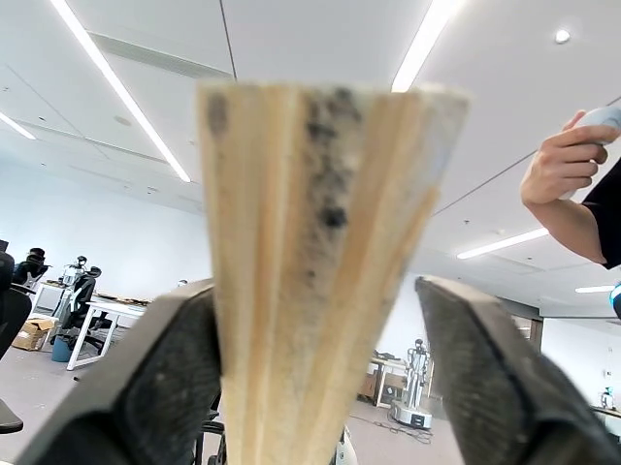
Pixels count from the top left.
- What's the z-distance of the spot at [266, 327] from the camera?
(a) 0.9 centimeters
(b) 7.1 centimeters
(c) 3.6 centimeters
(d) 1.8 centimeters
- (b)
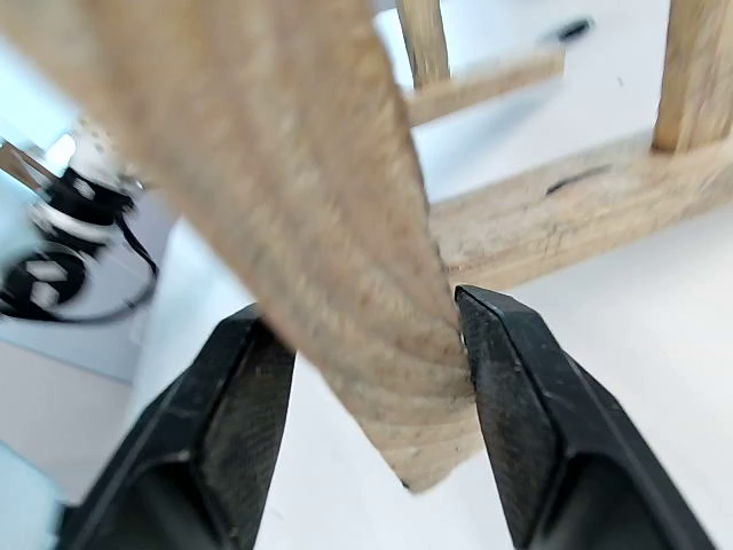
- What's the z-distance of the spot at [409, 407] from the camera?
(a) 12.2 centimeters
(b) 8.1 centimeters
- (b)
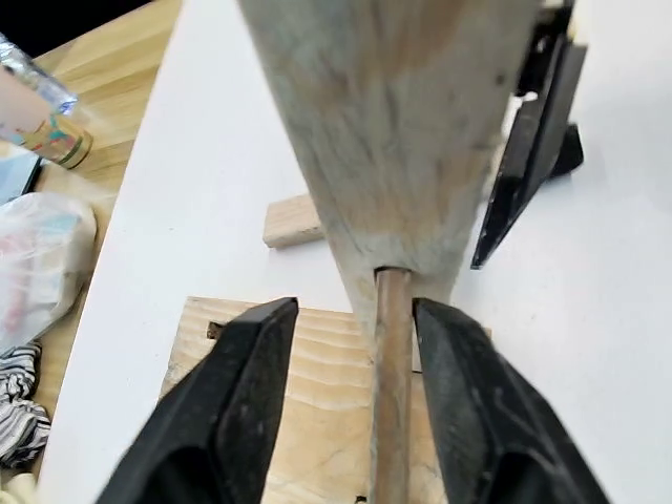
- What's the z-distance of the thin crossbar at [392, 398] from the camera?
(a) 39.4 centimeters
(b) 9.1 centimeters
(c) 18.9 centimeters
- (b)
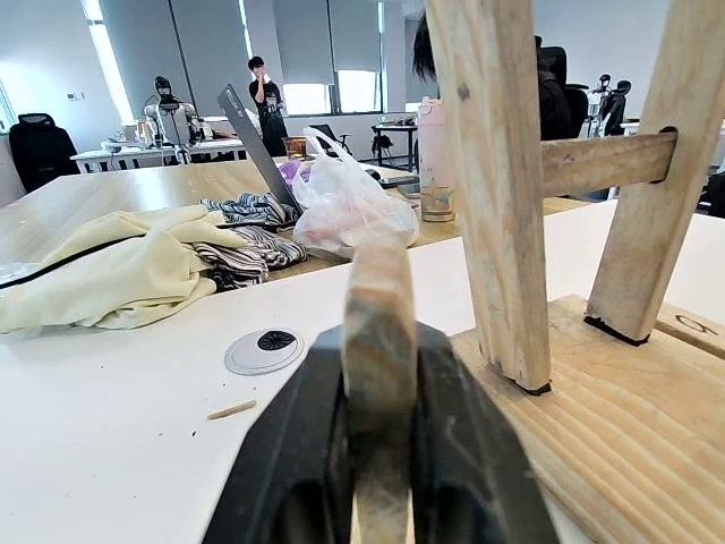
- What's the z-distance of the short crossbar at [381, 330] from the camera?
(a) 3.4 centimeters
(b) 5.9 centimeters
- (b)
